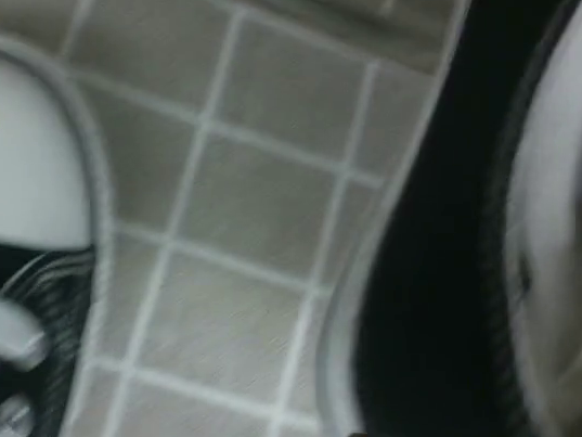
**Which one's nearer, the spot at column 356, row 88 or the spot at column 539, row 378? Reply in plain English.**
The spot at column 539, row 378, by the look of it.

**So how far away from us is the spot at column 284, row 14 in this picture? A rough figure will do. Tell me briefly.**
13 inches from the camera.

**Less than 21 inches from the camera: is that where the spot at column 178, row 236 is?**
yep

**What's the camera's distance to the spot at column 288, row 358? A rough figure will do. Answer in a sentence.**
I'd say 12 inches.

**Report the depth value at the spot at column 286, row 255. A rough figure will do. Tell me briefly.**
12 inches.

**depth from camera for the spot at column 242, row 407
A rough figure will do. Tell me briefly.**
Around 11 inches.

